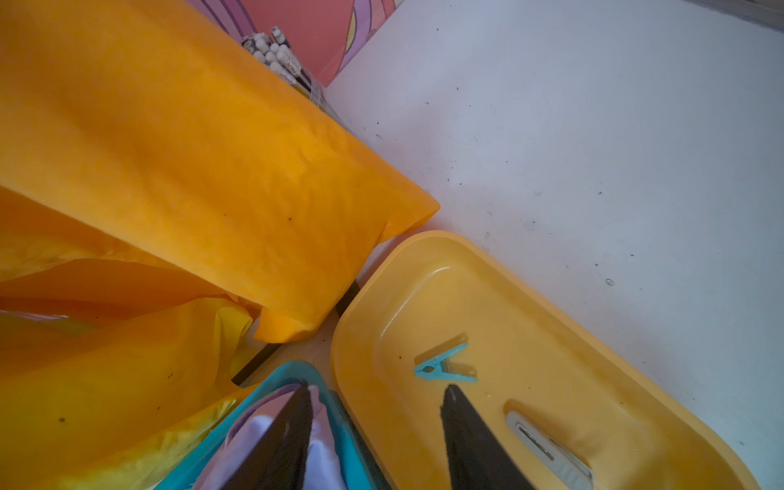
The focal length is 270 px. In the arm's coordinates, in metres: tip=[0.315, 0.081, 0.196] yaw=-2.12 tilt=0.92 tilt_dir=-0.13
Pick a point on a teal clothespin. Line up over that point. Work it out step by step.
Teal clothespin: at (444, 366)
Going straight down, the gripper lands at: (474, 371)
Offset right in the picture ≈ -0.028 m
Offset up in the picture ≈ 0.003 m
Picture right, in the arm's axes = (cos(yaw), sin(yaw)) = (cos(-2.12), sin(-2.12)) = (-0.522, -0.853)
Picture up, in the arm's axes = (-sin(yaw), cos(yaw)) = (0.853, -0.522)
Move = offset right × picture right + offset up × picture up = -0.028 × (-0.522, -0.853) + 0.003 × (0.853, -0.522) = (0.017, 0.022) m
Target = tip + move = (0.315, 0.081) + (0.017, 0.022) = (0.332, 0.103) m
Distance to move = √(0.017² + 0.022²) = 0.028 m
Lined up already (within 0.02 m)? 0.028 ≥ 0.02, so no
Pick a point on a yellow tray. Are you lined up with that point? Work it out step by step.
Yellow tray: at (572, 382)
Going straight down, the gripper lands at: (474, 371)
Offset right in the picture ≈ 0.073 m
Offset up in the picture ≈ -0.005 m
Picture right, in the arm's axes = (cos(yaw), sin(yaw)) = (cos(-2.12), sin(-2.12)) = (-0.522, -0.853)
Picture up, in the arm's axes = (-sin(yaw), cos(yaw)) = (0.853, -0.522)
Move = offset right × picture right + offset up × picture up = 0.073 × (-0.522, -0.853) + (-0.005) × (0.853, -0.522) = (-0.042, -0.060) m
Target = tip + move = (0.315, 0.081) + (-0.042, -0.060) = (0.273, 0.021) m
Distance to move = √((-0.042)² + (-0.060)²) = 0.073 m
Lined up (within 0.02 m)? 0.073 ≥ 0.02, so no
